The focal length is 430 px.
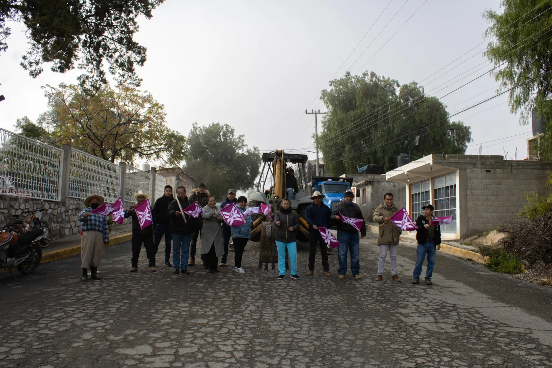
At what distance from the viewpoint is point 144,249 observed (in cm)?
1267

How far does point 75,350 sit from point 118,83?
14.9 m

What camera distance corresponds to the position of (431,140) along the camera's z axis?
40.3m

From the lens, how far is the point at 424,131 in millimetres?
40750

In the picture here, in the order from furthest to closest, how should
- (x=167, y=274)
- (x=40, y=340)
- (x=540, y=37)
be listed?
1. (x=540, y=37)
2. (x=167, y=274)
3. (x=40, y=340)

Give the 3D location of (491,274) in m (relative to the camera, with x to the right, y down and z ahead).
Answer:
(5.12, 2.16, 10.28)

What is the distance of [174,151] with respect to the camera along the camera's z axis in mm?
30141

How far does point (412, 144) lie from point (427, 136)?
161cm

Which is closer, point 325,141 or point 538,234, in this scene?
point 538,234

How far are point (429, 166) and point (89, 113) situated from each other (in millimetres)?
20042

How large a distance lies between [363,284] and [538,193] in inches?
492

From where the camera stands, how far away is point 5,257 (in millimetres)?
7812

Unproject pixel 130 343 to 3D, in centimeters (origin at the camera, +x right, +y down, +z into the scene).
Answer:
(-150, 165, 447)

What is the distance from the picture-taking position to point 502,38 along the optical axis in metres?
16.5

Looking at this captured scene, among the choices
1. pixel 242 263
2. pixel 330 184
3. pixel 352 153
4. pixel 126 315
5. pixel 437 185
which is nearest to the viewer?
pixel 126 315

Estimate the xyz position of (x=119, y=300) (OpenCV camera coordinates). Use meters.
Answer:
(-2.27, 1.70, 6.31)

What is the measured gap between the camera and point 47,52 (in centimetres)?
1359

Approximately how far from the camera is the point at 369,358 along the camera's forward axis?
427cm

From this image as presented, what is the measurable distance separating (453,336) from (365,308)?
1.48 meters

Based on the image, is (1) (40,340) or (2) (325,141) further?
(2) (325,141)

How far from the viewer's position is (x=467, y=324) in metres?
5.66

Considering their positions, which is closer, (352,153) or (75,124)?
(75,124)

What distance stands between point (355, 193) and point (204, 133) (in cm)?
3262
